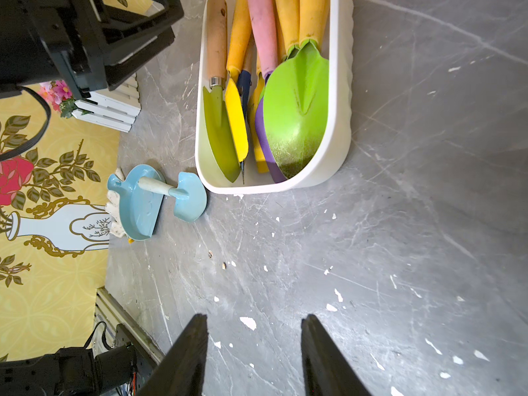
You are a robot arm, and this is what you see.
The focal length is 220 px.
the shovel at x=217, y=127 vs the white storage box at x=330, y=155 nearest fingers: The white storage box.
